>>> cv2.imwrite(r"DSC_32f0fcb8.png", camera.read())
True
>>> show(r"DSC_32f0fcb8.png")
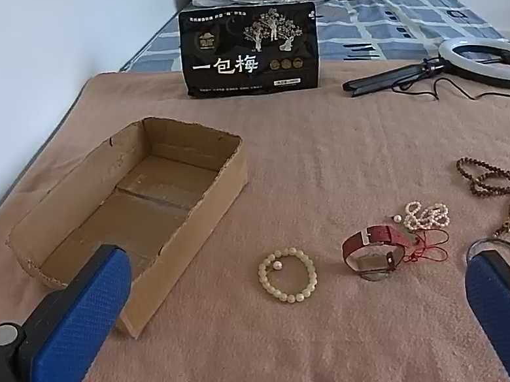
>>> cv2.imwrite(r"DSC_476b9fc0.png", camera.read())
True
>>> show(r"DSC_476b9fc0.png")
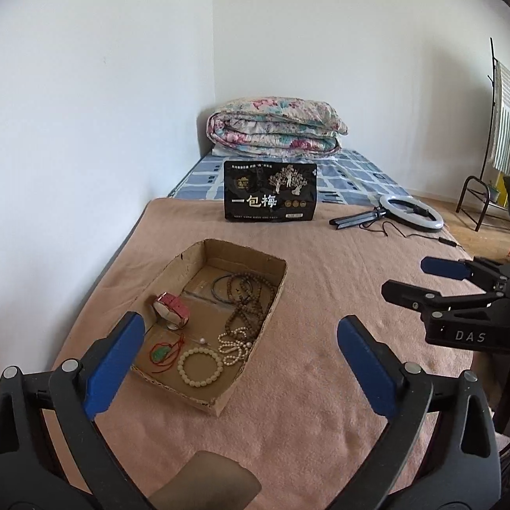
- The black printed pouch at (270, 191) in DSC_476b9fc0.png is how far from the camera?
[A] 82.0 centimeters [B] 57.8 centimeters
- B
